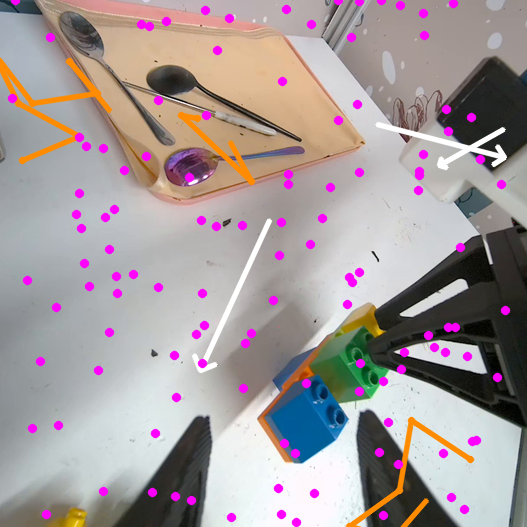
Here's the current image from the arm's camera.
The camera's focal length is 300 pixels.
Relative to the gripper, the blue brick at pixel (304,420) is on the right.
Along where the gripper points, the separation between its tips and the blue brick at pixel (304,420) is 5 cm.
